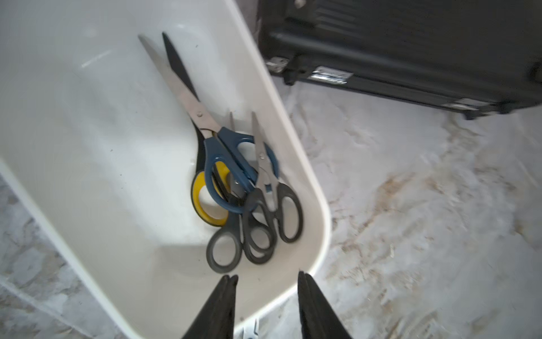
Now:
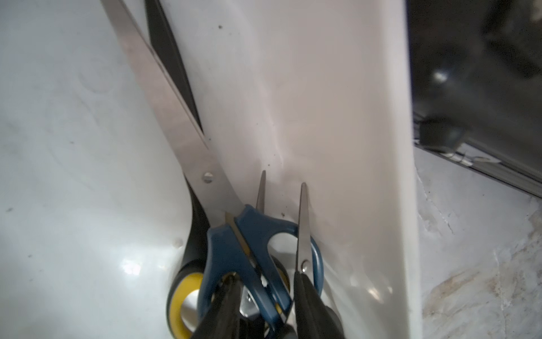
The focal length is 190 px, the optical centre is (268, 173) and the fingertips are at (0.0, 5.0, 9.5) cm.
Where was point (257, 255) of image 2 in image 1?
[233, 153]
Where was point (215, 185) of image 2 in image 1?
[204, 117]
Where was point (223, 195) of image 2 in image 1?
[209, 120]
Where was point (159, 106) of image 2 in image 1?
[173, 87]
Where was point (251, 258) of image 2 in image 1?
[230, 154]
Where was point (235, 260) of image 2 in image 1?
[220, 154]
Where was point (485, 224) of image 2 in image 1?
[402, 135]
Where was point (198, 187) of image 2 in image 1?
[195, 119]
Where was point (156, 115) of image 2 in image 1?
[172, 91]
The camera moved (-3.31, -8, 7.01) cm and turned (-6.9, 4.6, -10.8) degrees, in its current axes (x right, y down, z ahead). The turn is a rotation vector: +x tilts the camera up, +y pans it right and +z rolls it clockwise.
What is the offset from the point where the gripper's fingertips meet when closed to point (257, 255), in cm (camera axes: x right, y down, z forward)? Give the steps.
Same point in image 1: (233, 153)
Lens distortion: small
With the camera's turn undone = (233, 153) rotated by (6.9, -4.6, 10.8) degrees = (223, 121)
Shift in y = 121 - 255 = -134 px
Pixels from centre = 121 - 173 = -52 px
Depth = (focal length * move down - pixels from centre * move ahead) / shift = (190 * (-8) - (-52) * 7.01) / (-134) = (-1520 - (-364.52)) / (-134) = -1155.48 / (-134) = 8.6 cm
Right of the camera ≈ -0.5 cm
Down from the camera ≈ 3.5 cm
Offset = (right, down, depth) - fingertips = (-0.5, 3.5, 8.6) - (0.0, 5.0, 9.5) = (-0.5, -1.5, -0.9) cm
If I closed now, would that point be between the fingertips? maybe
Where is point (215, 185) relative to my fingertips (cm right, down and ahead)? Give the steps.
Same point in image 1: (204, 117)
Lens distortion: small
With the camera's turn undone = (204, 117) rotated by (6.9, -4.6, 10.8) degrees = (198, 75)
Shift in y = 75 - 185 = -110 px
Pixels from centre = 75 - 173 = -98 px
Depth = (focal length * move down - pixels from centre * move ahead) / shift = (190 * (-8) - (-98) * 7.01) / (-110) = (-1520 - (-686.98)) / (-110) = -833.02 / (-110) = 7.6 cm
Right of the camera = (x - centre x) * depth / focal length = (215 - 268) * 7.6 / 190 = -2.1 cm
Down from the camera = (y - centre y) * depth / focal length = (185 - 173) * 7.6 / 190 = 0.5 cm
Offset = (right, down, depth) - fingertips = (-2.1, 0.5, 7.6) - (0.0, 5.0, 9.5) = (-2.1, -4.5, -1.9) cm
If I closed now, would that point be between the fingertips? no
